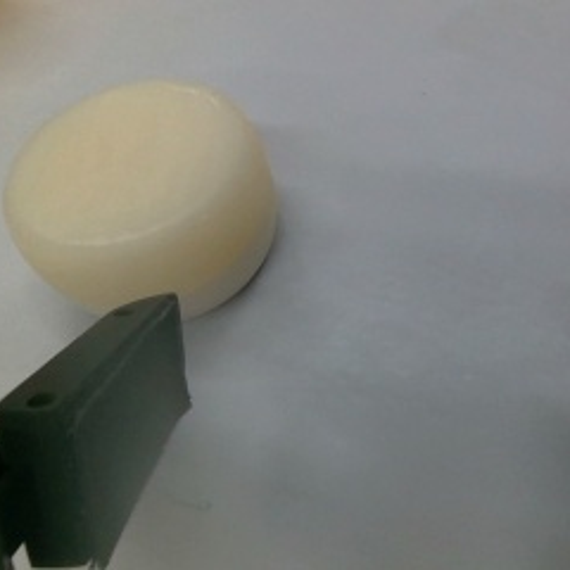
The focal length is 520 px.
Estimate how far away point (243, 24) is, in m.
0.215
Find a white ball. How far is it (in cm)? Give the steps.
Position in the image: (141, 195)
Edge pixels: (5, 190), (276, 205)
Span in pixels = sqrt((276 - 5)^2 + (205 - 190)^2) = 271 px
Actual span: about 6.7 cm
Distance = focal length * actual span / span in pixels = 520 * 6.7 / 271 = 12.9 cm
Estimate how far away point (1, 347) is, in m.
0.145
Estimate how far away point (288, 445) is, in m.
0.123
